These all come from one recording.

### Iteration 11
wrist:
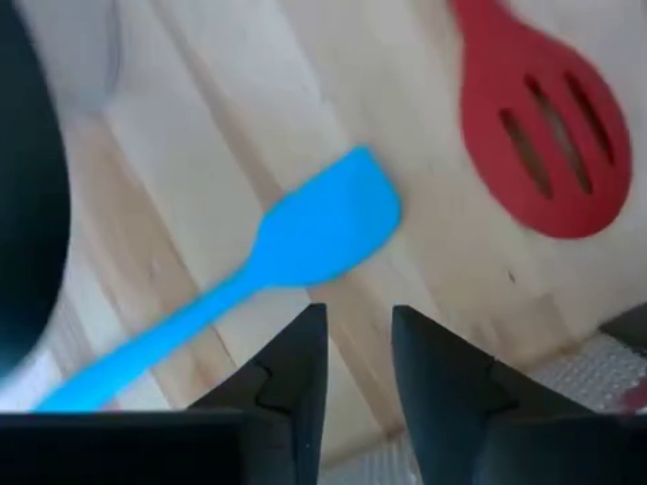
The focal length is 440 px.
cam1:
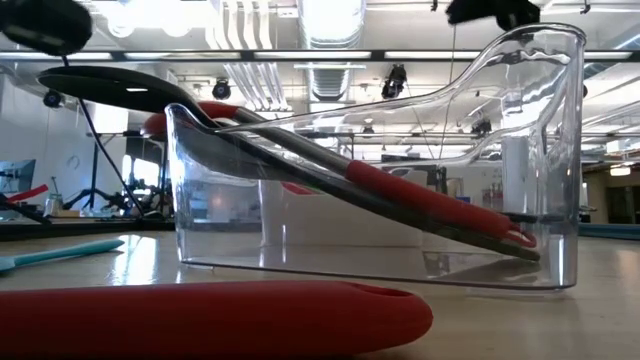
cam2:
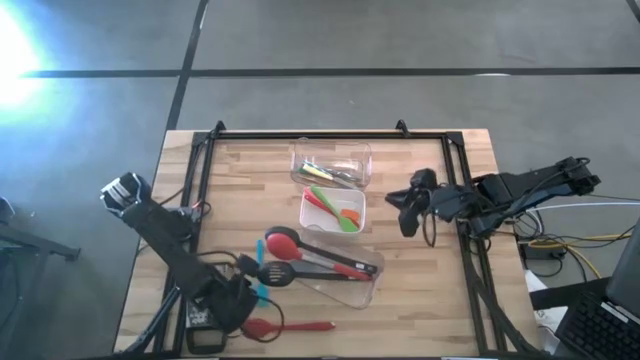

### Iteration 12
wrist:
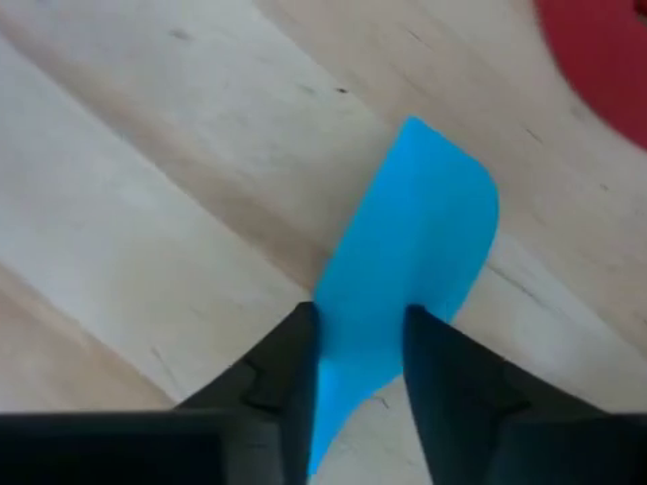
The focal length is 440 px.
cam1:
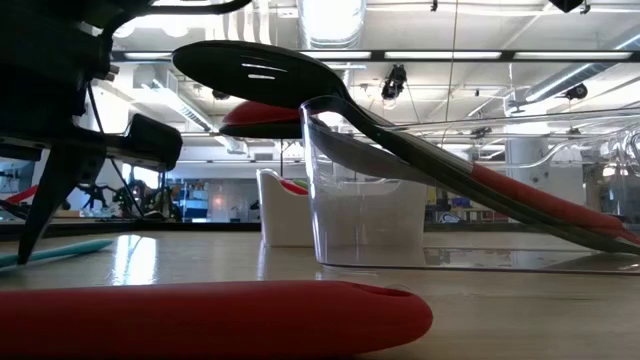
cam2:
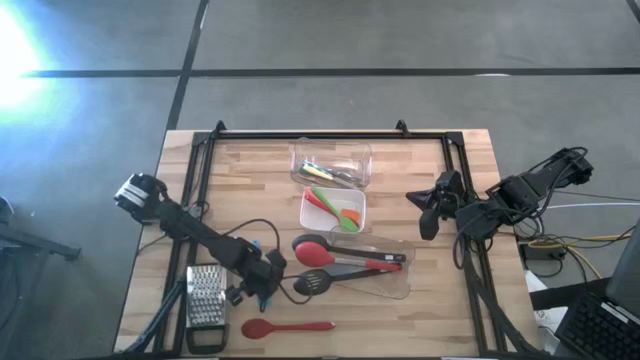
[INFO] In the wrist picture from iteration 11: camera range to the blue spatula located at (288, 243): 18.5 cm
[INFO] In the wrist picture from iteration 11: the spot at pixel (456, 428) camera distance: 6.9 cm
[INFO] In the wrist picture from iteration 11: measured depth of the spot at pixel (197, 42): 18.0 cm
